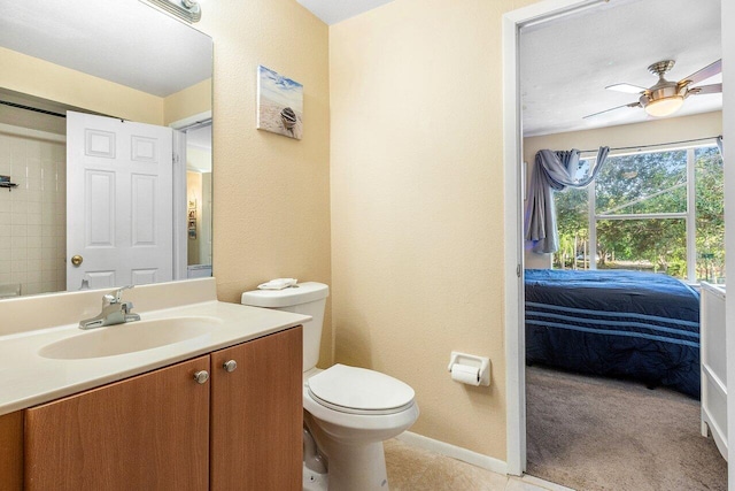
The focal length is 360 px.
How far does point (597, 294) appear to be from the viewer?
275 cm

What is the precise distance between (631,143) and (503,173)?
3.67m

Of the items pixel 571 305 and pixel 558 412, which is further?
pixel 571 305

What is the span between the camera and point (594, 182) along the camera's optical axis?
448 cm

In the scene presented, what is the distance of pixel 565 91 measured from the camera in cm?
325

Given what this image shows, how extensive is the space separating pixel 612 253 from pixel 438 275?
3.68 m

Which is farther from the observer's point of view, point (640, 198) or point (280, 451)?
point (640, 198)

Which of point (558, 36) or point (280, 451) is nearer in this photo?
point (280, 451)

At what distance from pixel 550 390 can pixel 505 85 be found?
209cm

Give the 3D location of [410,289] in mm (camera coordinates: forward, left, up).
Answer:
(1922, -231, -234)

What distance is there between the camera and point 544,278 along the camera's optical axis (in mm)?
3283

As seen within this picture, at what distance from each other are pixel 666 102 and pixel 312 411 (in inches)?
131

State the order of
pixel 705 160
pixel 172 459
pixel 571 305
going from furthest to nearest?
pixel 705 160 > pixel 571 305 > pixel 172 459

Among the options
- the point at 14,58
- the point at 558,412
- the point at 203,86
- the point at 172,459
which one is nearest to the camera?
the point at 172,459

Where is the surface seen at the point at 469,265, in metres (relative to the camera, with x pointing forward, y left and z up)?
(1.75, -0.49, -0.09)

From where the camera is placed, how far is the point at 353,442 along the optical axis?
1.31 meters

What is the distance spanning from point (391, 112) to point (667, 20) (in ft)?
6.02

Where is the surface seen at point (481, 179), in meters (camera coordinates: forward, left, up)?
(1.70, -0.54, 0.31)

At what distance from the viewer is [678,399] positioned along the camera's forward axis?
2.40 metres

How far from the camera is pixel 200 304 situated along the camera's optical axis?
148 centimetres

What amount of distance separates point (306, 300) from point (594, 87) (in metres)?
3.21

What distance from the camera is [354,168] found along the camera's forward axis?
2090mm

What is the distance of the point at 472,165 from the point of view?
1.72 metres
